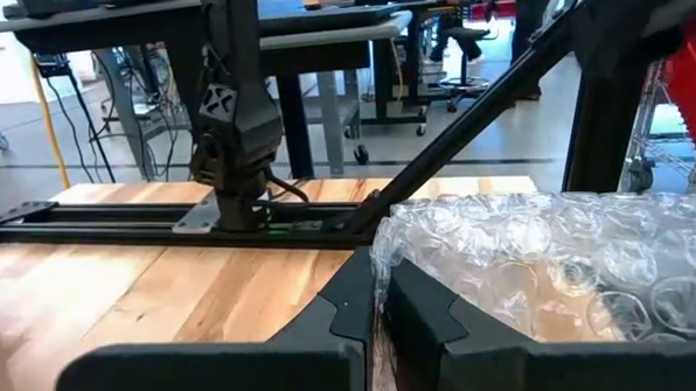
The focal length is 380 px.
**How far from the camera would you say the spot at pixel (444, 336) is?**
around 5.9 cm

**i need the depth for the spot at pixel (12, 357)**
around 32.4 cm

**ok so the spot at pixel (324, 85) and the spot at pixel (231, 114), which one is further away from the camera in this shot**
the spot at pixel (324, 85)

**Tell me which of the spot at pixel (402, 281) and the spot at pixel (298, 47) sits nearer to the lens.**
the spot at pixel (402, 281)

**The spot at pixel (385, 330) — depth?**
around 8.9 cm

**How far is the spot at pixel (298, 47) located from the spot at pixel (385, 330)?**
around 68.6 cm

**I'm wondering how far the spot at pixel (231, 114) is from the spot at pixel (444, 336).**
around 33.9 cm

